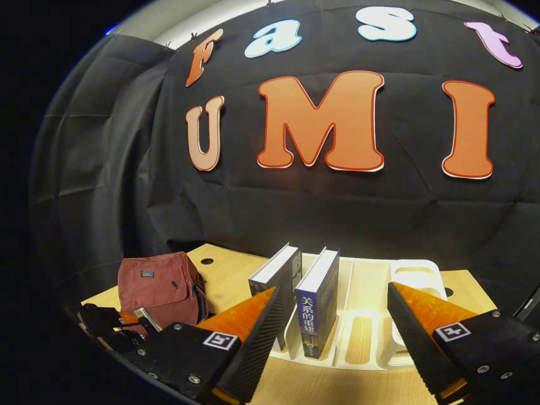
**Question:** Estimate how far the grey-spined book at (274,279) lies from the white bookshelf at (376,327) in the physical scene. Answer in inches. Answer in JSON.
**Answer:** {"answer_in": 11.3}

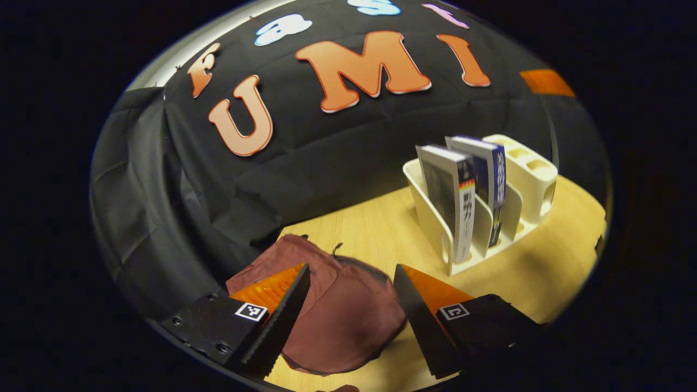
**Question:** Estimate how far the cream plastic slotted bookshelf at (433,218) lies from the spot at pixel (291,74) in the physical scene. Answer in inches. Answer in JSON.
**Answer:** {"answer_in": 23.4}

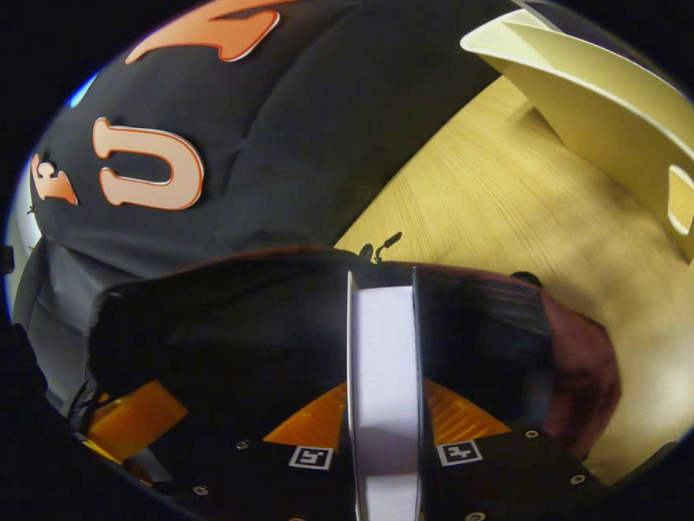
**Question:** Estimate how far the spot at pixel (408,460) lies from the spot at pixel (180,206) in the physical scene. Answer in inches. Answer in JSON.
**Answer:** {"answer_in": 23.5}

